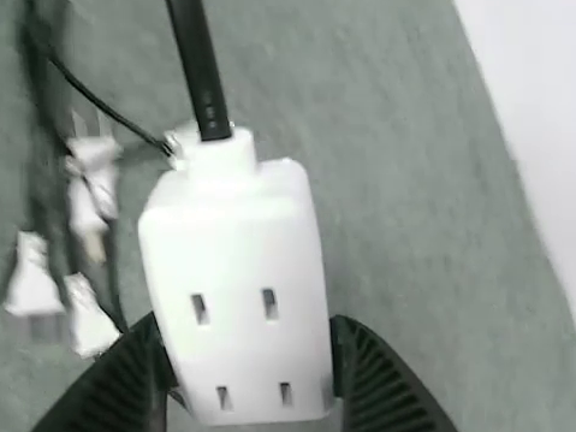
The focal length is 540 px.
Query: Could you estimate how far pixel (42,391) is from the camera? Answer in centimetres. Answer in JSON.
Result: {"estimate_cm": 28.0}
Query: Checking: how far is pixel (243,45) from my camera right now? Answer in centimetres. Answer in JSON.
Result: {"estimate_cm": 34.2}
Query: I'm checking: pixel (34,270) further than 15 cm from the camera? Answer in JSON.
Result: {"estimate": true}
Query: Between pixel (421,372) and pixel (118,236), which is further from where the shot was taken? Answer in JSON.
Result: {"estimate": "pixel (421,372)"}
Query: Calculate the distance from pixel (42,391) to pixel (57,392). Answer in centimetres. Answer in JSON.
Result: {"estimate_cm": 0.7}
Query: Please give distance of pixel (118,236) from pixel (243,45). Answer in centimetres. Answer in JSON.
Result: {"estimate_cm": 14.1}
Query: camera to pixel (116,270) distance pls
Answer in centimetres. Answer in JSON.
Result: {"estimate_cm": 29.8}
Query: How far back from the lens is pixel (57,392)? Answer in centimetres. Answer in JSON.
Result: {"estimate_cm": 28.3}
